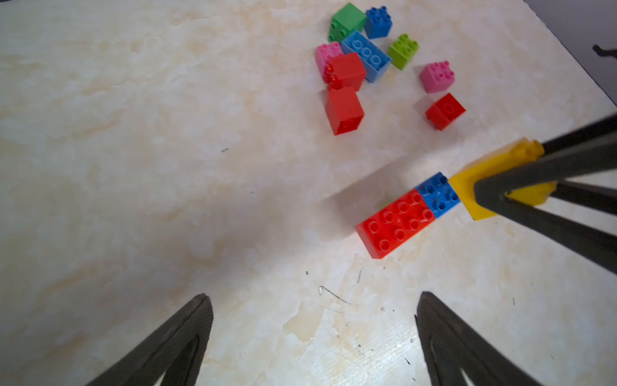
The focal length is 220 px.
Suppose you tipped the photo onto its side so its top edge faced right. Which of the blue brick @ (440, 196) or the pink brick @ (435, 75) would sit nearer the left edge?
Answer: the blue brick
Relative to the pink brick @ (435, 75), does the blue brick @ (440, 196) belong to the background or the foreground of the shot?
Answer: the foreground
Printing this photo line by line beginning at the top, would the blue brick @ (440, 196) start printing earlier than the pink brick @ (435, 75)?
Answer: no
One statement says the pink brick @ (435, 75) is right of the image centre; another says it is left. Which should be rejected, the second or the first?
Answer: the second
